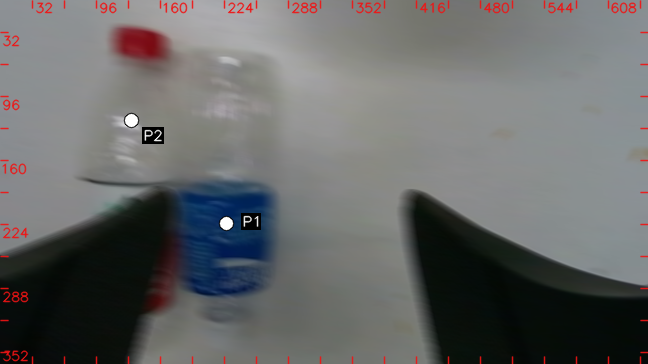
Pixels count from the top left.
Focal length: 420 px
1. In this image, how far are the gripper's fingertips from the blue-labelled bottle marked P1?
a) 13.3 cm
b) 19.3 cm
a
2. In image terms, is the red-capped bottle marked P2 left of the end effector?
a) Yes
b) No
a
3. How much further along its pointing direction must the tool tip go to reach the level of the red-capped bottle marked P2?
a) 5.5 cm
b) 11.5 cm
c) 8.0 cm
b
